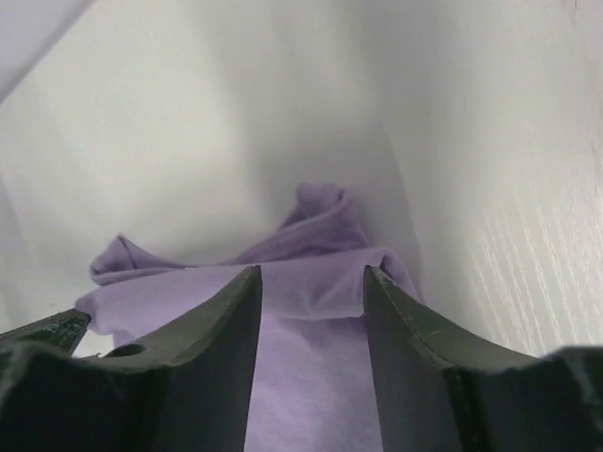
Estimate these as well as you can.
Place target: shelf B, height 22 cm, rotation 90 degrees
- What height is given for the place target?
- 22 cm
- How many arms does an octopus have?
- An octopus has eight arms.
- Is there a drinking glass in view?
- No, there is no drinking glass in view.
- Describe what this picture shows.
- Two black gripper fingers are over a crumpled, partly folded piece of fabric on a pale surface.
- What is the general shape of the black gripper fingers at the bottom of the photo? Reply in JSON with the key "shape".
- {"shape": "tapered"}
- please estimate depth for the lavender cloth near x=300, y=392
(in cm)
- Approx. 23.2 cm
